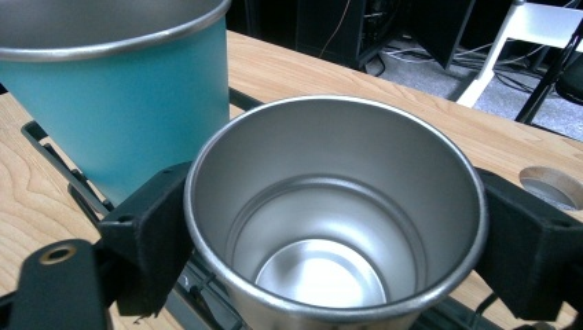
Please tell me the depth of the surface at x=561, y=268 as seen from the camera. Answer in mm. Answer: about 61 mm
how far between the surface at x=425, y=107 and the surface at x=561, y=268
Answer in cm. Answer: about 30.2 cm
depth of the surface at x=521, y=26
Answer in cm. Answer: about 130.0 cm
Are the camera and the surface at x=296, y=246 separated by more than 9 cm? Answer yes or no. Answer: yes
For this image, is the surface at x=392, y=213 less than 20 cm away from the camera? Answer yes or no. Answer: yes
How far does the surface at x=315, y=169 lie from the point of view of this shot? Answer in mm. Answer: about 122 mm
